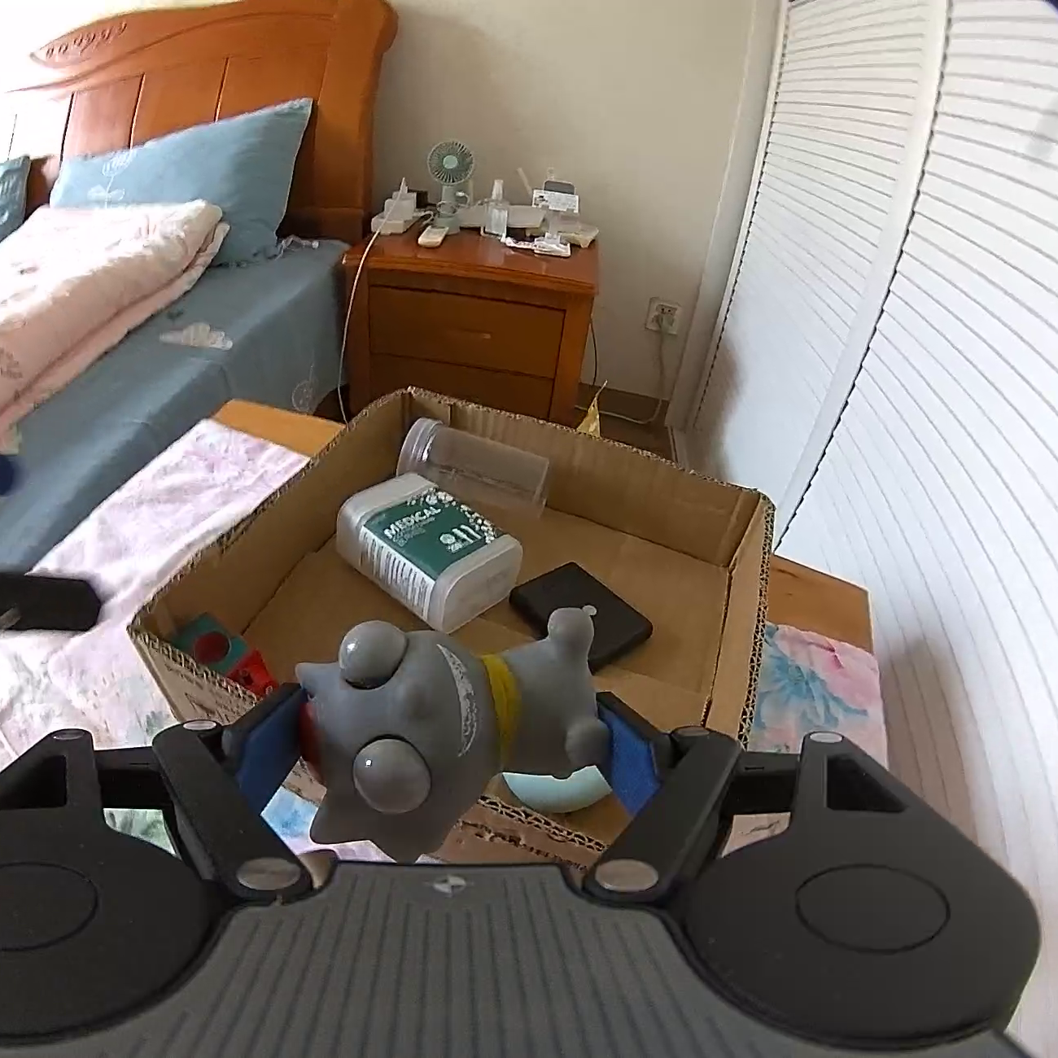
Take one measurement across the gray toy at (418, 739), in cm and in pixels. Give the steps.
True size ≈ 5.9 cm
Opposite edges: (305, 749), (603, 723)
Size in the image = sqrt((603 - 305)^2 + (749 - 723)^2) = 299 px
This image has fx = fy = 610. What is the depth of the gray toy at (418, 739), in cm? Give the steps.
Depth = focal length * true size / size in the image = 610 * 5.9 / 299 = 12.0 cm
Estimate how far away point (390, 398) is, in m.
0.383
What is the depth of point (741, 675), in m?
0.244
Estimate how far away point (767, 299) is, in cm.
96.9
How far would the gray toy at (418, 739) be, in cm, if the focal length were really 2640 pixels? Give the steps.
Depth = focal length * true size / size in the image = 2640 * 5.9 / 299 = 52.1 cm
